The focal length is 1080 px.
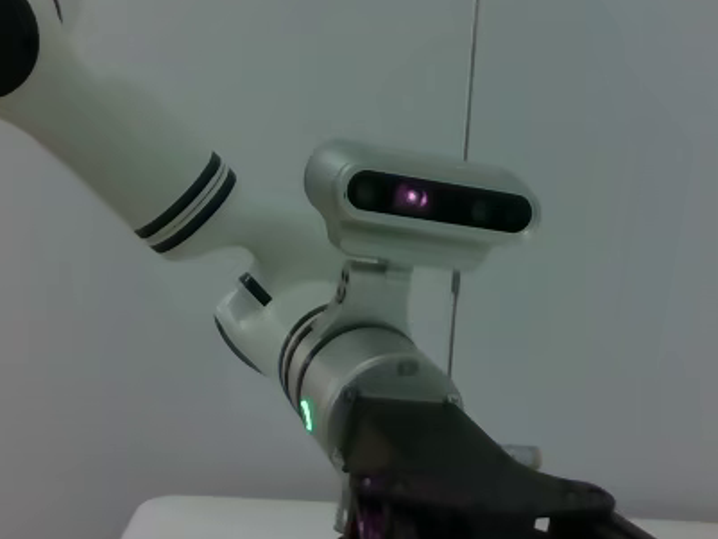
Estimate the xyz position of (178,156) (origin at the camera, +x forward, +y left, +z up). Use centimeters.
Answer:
(49.8, 8.3, 5.2)

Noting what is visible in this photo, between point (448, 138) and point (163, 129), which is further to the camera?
point (448, 138)

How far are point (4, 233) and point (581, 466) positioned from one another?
47.8 cm

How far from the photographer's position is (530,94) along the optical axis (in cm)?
81.4

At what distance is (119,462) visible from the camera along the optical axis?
84.6cm

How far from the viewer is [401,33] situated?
31.66 inches

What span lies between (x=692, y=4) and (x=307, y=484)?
0.469m

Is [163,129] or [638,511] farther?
[638,511]

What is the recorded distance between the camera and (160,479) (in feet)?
2.784

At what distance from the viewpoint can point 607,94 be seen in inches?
32.17

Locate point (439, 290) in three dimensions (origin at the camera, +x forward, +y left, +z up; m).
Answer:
(0.833, -0.062, -0.017)

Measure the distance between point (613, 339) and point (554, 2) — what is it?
0.859 ft

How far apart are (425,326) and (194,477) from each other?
0.214m

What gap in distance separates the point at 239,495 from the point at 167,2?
1.245ft

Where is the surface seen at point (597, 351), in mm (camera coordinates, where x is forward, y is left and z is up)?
(845, -185, -64)

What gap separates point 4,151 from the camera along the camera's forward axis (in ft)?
2.646

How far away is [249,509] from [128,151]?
0.397m

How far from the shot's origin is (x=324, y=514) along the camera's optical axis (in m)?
0.807

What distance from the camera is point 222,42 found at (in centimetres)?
80.0

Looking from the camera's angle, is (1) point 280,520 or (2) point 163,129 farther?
(1) point 280,520

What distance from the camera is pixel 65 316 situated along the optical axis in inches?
32.55
